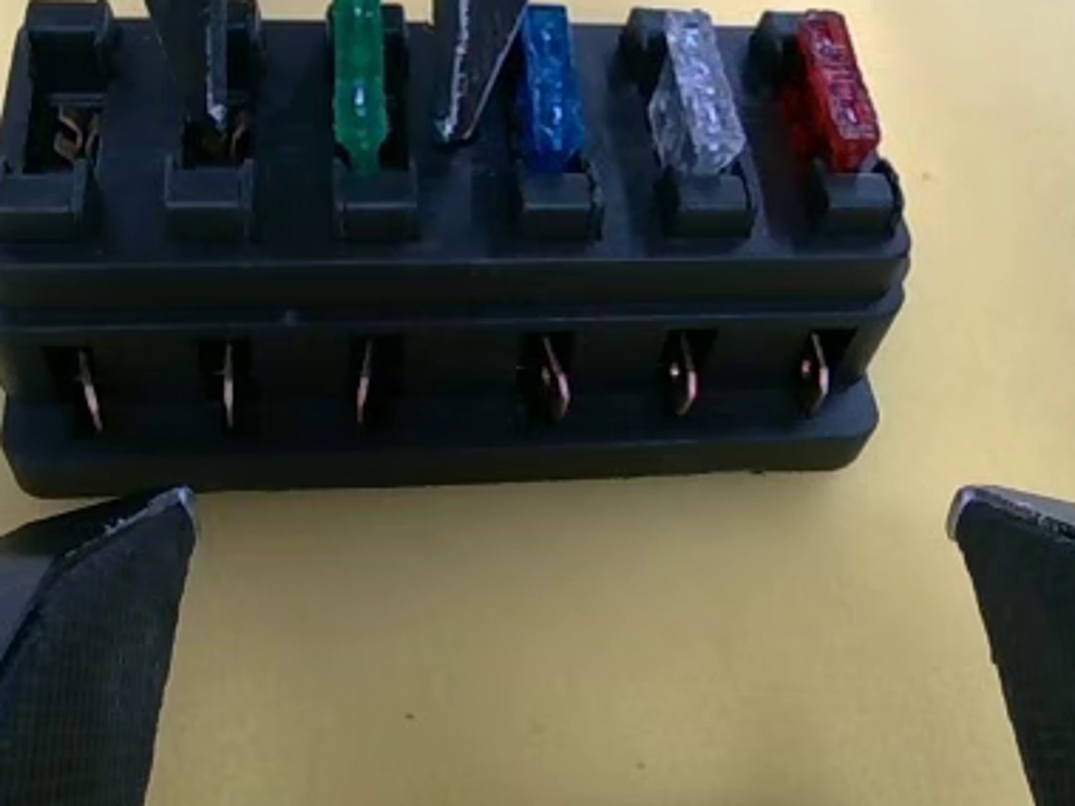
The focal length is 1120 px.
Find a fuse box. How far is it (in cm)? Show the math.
Position in the image: (429, 313)
Edges: (412, 21), (429, 480)
Apparent size = √((429 - 412)² + (480 - 21)²) = 459 px
Real size ≈ 4.9 cm
Distance = focal length × real size / apparent size = 1120 × 4.9 / 459 = 12.0 cm
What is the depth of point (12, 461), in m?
0.112
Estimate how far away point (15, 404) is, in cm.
11.4
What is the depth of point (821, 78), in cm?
11.4
